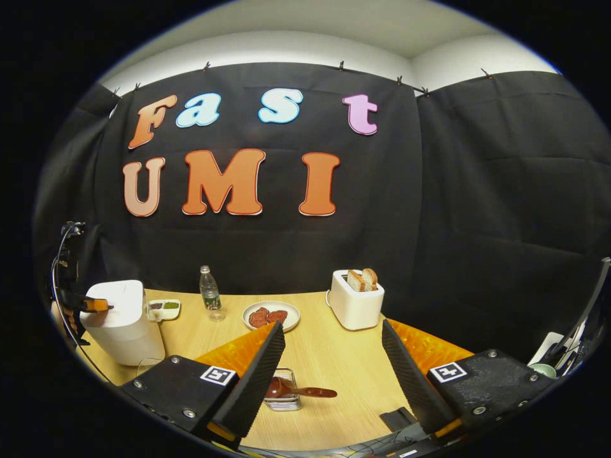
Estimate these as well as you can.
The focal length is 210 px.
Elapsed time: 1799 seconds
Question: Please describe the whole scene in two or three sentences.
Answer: A wooden table holds a white toaster with bread in it, a plate of reddish-brown food, a bottle, a white bin-like container and a clear container with a brown-handled utensil. Black curtains hang behind the table, decorated with large letters reading "Fast UMI". The two dark and orange jaws of a gripper extend into view from the lower edge.

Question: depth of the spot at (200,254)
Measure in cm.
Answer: 83.5 centimeters from the camera.

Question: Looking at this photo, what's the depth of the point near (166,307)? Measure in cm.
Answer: I'd estimate 60.7 centimeters.

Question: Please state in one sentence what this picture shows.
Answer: The picture shows a fisheye view of a gripper above a wooden table set with food and kitchen items, in front of a black curtain bearing colourful letters.

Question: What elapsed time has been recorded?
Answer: The recorded elapsed time is 1799 seconds.

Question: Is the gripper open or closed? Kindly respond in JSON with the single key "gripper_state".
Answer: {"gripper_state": "open"}

